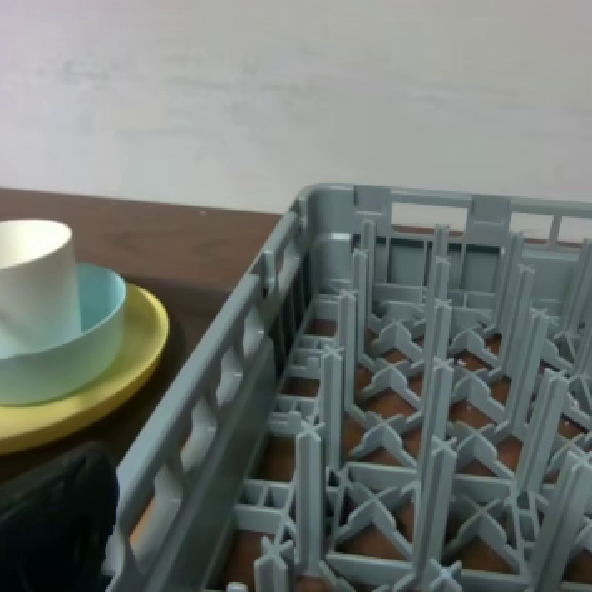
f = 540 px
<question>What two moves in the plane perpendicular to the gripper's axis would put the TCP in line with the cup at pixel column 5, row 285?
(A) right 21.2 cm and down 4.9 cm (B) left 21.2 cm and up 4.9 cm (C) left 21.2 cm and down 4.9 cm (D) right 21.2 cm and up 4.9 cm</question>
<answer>(C) left 21.2 cm and down 4.9 cm</answer>
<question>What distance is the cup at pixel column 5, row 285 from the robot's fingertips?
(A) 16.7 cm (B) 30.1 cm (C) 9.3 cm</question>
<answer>(B) 30.1 cm</answer>
